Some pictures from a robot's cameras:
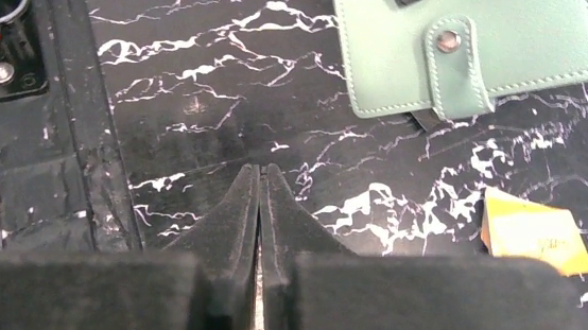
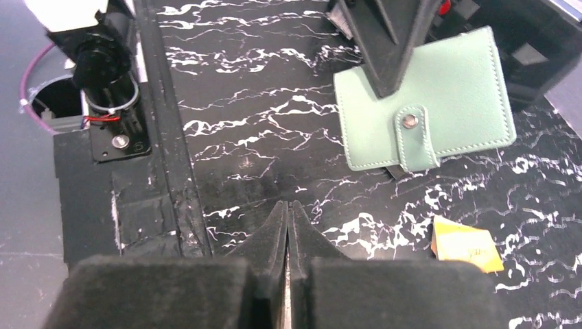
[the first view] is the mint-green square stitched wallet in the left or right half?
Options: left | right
right
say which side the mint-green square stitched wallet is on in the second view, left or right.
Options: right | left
right
